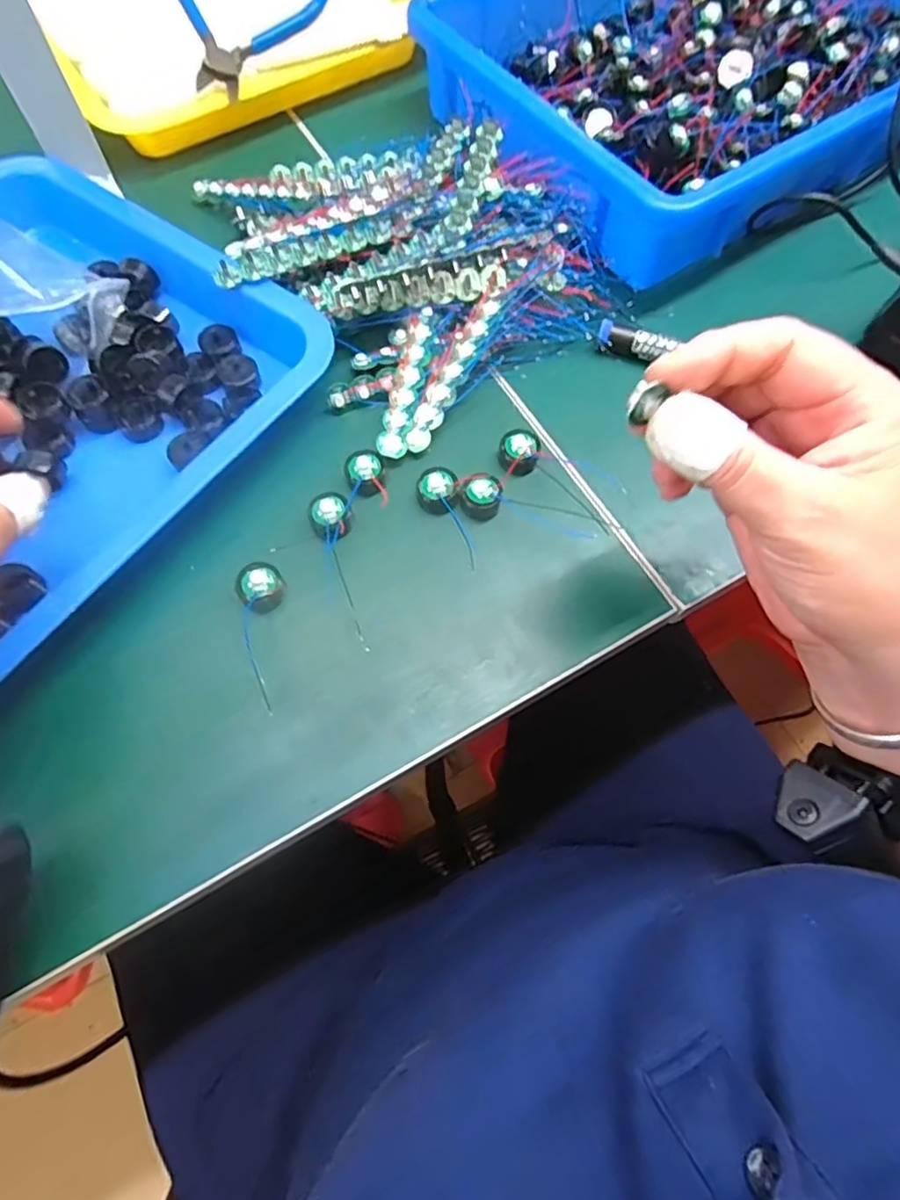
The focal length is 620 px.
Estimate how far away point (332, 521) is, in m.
0.30
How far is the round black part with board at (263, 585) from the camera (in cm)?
29.4
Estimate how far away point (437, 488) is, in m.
0.31
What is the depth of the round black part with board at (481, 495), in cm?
31.3
